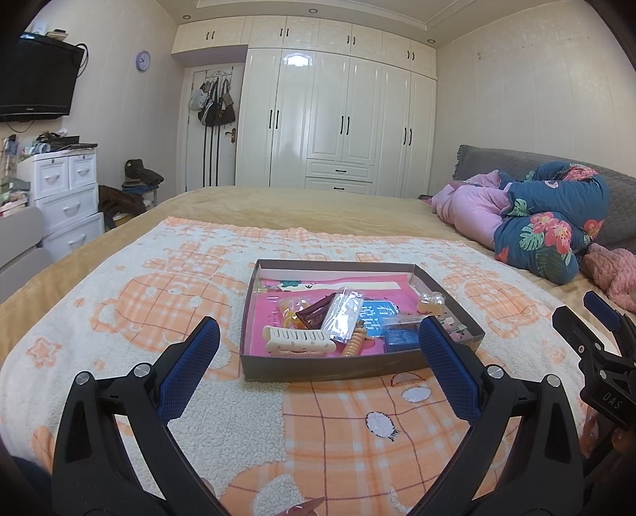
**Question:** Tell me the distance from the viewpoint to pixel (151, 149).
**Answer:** 2.09 m

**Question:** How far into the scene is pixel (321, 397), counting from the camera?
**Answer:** 0.21 m

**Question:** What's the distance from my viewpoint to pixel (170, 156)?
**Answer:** 2.60 m

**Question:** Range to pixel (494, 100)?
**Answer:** 1.51 m

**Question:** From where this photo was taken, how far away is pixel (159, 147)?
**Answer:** 2.28 m

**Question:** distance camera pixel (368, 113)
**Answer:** 2.45 m

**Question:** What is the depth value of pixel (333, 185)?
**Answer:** 2.72 m

